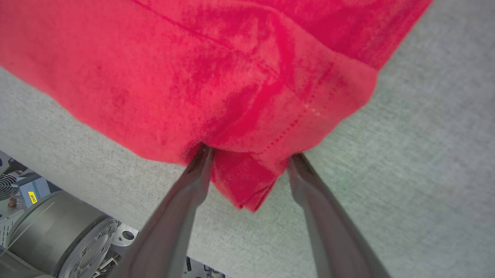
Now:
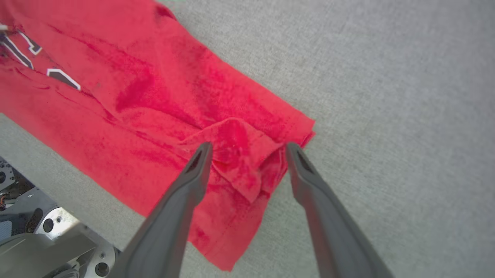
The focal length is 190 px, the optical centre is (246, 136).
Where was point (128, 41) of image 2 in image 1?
out of view
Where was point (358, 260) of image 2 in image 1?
on the gripper
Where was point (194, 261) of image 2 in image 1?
[216, 254]
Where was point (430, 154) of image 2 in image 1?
out of view
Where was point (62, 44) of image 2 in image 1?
out of view
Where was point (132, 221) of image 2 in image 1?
[137, 215]
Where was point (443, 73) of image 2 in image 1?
out of view
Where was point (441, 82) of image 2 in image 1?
out of view
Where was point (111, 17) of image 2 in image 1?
out of view
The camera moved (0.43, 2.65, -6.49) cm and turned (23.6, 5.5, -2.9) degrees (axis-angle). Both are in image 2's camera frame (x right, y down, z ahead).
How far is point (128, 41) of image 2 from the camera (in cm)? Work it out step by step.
Match in image 1: out of view, so can't triangulate
Depth ~ 14.6 cm
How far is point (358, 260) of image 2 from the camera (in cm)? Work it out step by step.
Match in image 1: it moves with the camera, so can't triangulate
Depth ~ 5.5 cm
